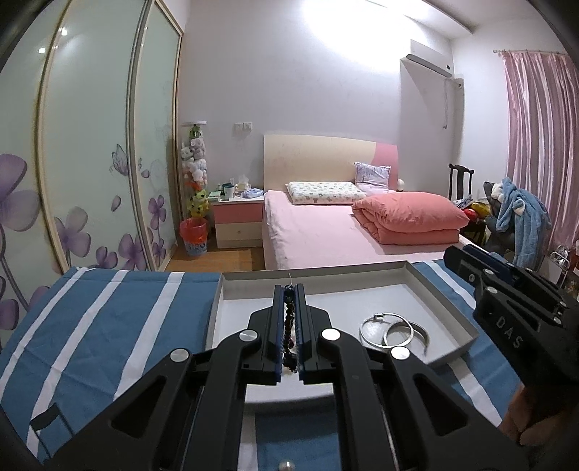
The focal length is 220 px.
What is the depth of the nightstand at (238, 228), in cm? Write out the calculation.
Real size ≈ 45.8 cm
Opposite edges: (237, 196), (239, 247)
Size in the image = √((239 - 237)² + (247 - 196)²) = 51 px
Depth = focal length × real size / size in the image = 220 × 45.8 / 51 = 197.6 cm
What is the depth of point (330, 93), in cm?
190.9
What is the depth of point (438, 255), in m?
1.072
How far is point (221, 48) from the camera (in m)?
1.561
